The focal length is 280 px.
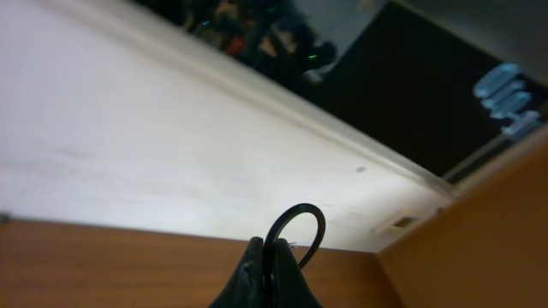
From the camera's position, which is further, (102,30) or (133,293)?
(133,293)

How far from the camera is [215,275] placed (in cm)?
60.7

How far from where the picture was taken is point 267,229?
2.381 ft

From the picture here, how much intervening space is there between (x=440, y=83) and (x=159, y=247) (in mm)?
1091

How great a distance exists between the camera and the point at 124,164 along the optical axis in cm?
43.9

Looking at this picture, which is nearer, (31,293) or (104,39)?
(104,39)

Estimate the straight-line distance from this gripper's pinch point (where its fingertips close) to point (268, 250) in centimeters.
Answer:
1.4

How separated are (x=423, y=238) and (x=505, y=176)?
33.6cm

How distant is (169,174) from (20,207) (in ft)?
0.76

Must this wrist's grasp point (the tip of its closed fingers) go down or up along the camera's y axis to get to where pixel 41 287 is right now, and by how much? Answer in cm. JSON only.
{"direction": "down", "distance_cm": 16.4}

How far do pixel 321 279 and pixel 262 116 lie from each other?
23.13 inches

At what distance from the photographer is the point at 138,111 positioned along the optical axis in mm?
380

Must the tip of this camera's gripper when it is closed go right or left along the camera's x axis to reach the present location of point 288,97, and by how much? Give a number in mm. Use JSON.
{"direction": "right", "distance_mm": 26}

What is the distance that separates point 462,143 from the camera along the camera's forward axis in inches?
36.44

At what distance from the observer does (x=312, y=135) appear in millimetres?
515

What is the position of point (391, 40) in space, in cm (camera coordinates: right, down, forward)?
(53.3, -51.9, 125.7)

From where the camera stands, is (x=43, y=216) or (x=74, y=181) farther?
(x=43, y=216)

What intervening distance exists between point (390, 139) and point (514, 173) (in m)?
0.41

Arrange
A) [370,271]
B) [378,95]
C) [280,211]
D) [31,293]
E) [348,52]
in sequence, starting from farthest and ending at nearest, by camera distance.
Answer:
[348,52] → [378,95] → [370,271] → [280,211] → [31,293]

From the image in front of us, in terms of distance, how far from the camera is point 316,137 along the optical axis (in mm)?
521

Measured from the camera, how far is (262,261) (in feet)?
0.25

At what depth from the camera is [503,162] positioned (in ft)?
2.93

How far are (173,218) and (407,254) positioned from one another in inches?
35.15

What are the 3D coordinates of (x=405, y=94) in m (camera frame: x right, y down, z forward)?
(0.538, -0.247, 1.139)

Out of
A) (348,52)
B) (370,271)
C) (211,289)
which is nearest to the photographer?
(211,289)

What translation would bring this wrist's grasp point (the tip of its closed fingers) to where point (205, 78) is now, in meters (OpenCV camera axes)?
(-0.092, -0.136, 0.277)

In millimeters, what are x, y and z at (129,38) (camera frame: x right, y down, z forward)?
(-165, -133, 314)
